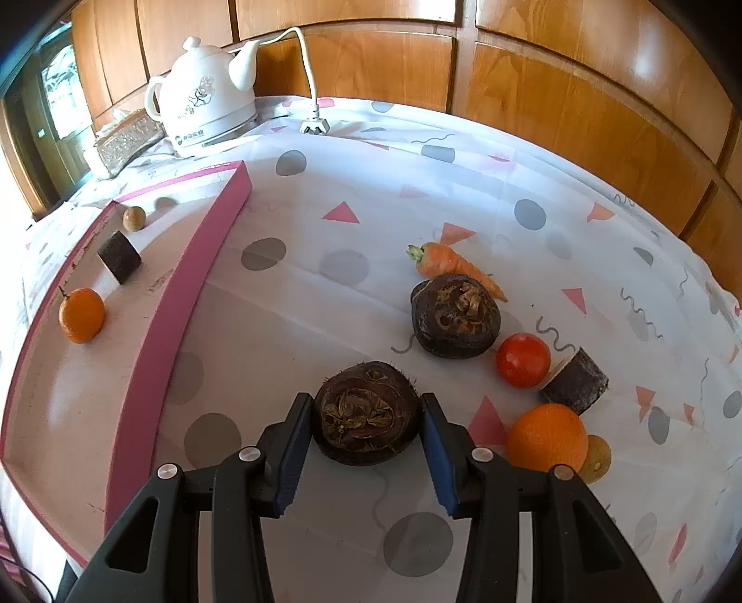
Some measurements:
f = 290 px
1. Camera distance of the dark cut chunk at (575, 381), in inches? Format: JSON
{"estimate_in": 3.9}
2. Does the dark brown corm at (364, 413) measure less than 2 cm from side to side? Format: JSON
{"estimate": false}
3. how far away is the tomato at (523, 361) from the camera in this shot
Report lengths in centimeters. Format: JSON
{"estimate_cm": 11.5}
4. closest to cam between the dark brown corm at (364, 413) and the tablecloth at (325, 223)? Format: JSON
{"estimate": "dark brown corm"}
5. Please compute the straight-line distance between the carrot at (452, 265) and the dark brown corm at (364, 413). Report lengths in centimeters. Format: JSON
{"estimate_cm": 9.4}
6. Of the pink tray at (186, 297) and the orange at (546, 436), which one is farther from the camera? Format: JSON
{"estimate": "pink tray"}
